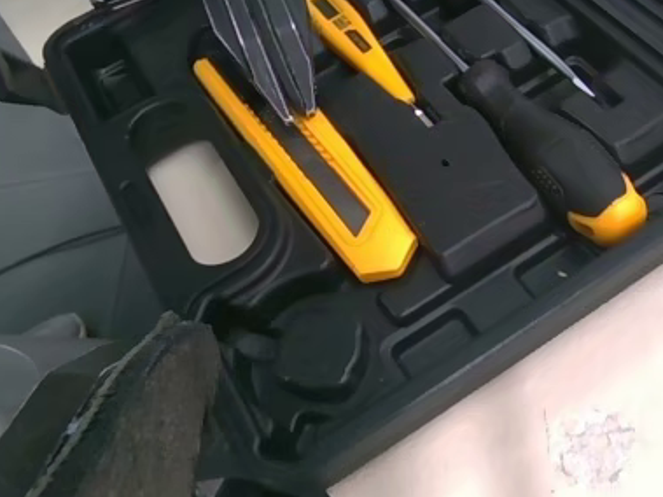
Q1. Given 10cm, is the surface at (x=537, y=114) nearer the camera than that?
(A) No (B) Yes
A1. A

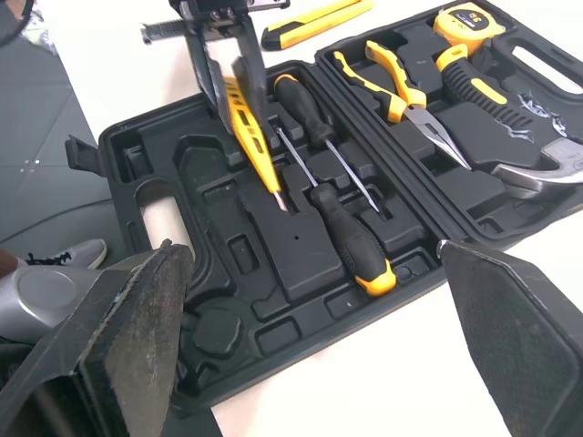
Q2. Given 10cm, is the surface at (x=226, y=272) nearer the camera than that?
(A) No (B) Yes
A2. A

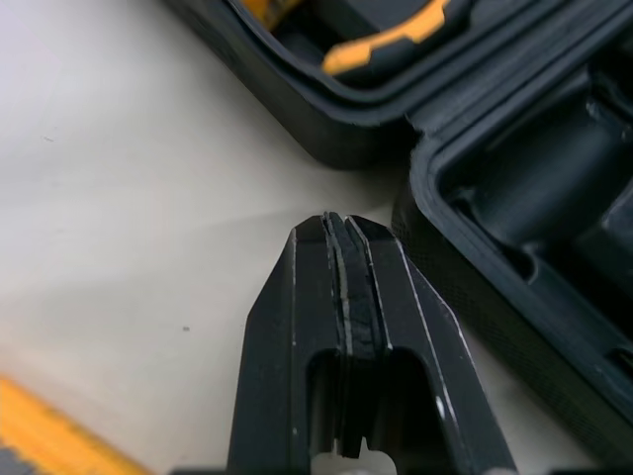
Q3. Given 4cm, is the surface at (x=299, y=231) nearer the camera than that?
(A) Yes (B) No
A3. B

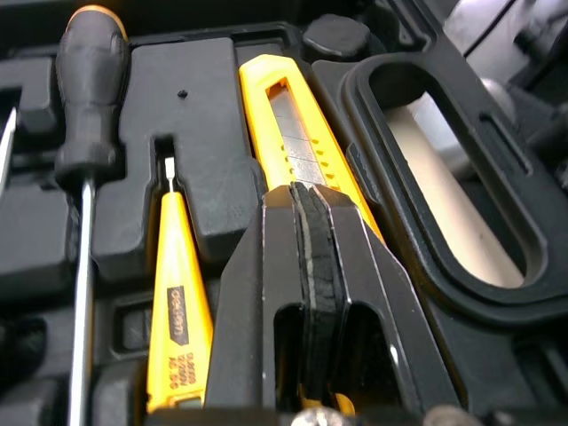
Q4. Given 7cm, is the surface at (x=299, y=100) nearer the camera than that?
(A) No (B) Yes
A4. A

